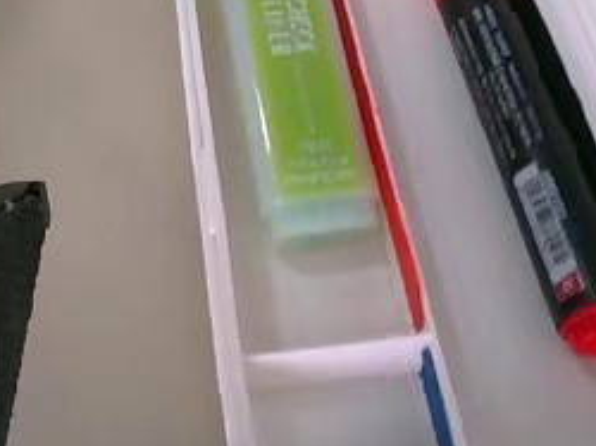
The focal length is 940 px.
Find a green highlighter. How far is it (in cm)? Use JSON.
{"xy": [313, 172], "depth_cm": 19.6}
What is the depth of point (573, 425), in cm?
18.3
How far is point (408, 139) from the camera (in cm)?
22.2
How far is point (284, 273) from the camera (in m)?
0.199
